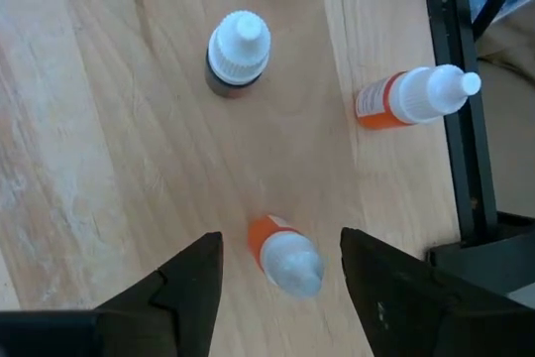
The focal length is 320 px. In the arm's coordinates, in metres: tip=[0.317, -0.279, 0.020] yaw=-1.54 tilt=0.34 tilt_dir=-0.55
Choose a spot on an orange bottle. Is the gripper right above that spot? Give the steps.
Orange bottle: at (284, 258)
Going straight down, the gripper lands at: (279, 237)
Gap right in the picture ~ -0.004 m
Gap up in the picture ~ -0.002 m
Picture right, in the arm's axes = (cos(yaw), sin(yaw)) = (cos(-1.54), sin(-1.54)) = (0.031, -1.000)
Picture up, in the arm's axes = (-sin(yaw), cos(yaw)) = (1.000, 0.031)
Move = gap right * picture right + gap up * picture up = -0.004 * (0.031, -1.000) + (-0.002) * (1.000, 0.031) = (-0.002, 0.004) m
New position = tip + move = (0.317, -0.279) + (-0.002, 0.004) = (0.315, -0.275) m
Distance to move = sqrt((-0.002)**2 + 0.004**2) = 0.004 m
Lined up (within 0.02 m)? 0.004 < 0.02, so yes
